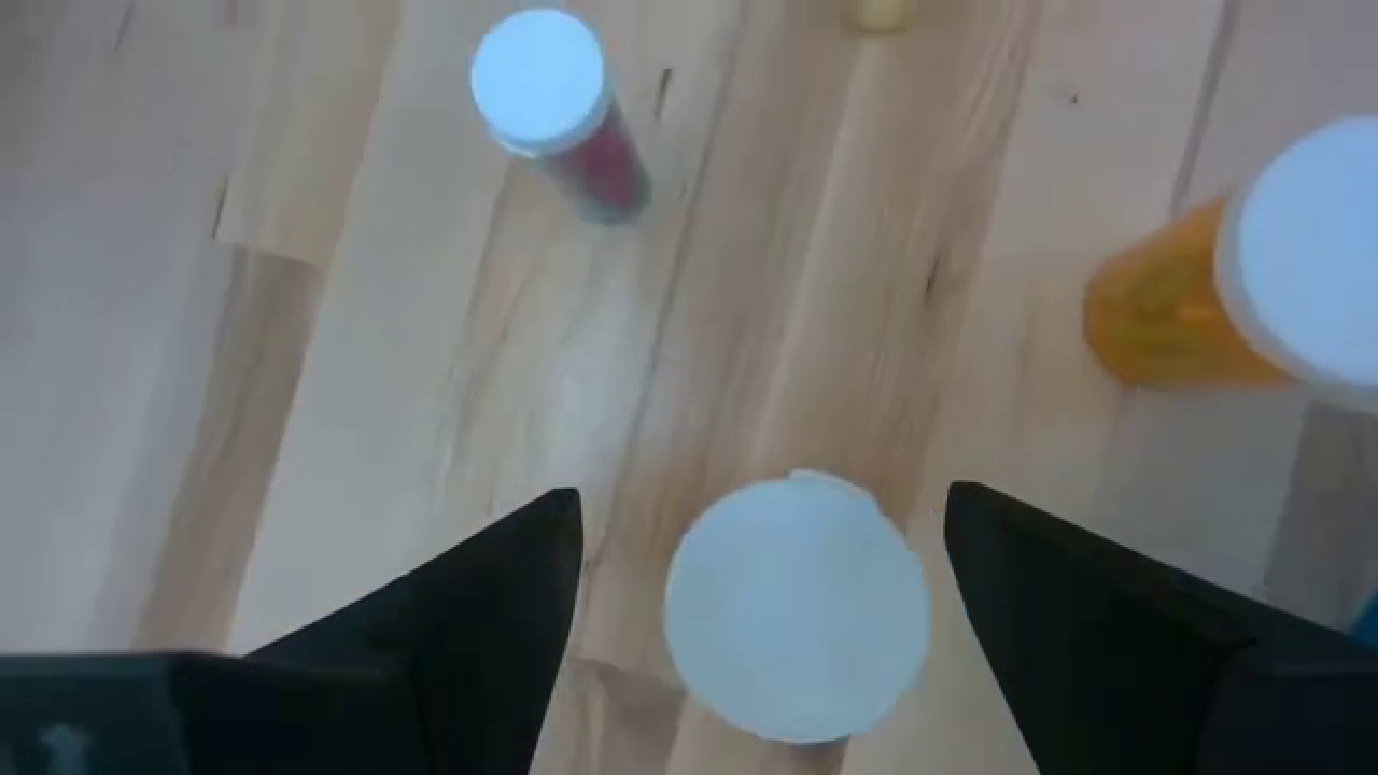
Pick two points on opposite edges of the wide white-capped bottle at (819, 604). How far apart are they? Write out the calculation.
True size ≈ 4.5 cm
Opposite edges: (671, 651), (920, 574)
Apparent size = √((920 − 671)² + (651 − 574)²) = 261 px
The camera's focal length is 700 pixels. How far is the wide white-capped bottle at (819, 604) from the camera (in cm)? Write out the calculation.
Depth = focal length × true size / apparent size = 700 × 4.5 / 261 = 12.1 cm
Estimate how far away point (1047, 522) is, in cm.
8.8
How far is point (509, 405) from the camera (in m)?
0.195
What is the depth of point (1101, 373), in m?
0.179
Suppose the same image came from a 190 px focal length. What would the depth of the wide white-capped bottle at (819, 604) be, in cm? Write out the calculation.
Depth = focal length × true size / apparent size = 190 × 4.5 / 261 = 3.3 cm
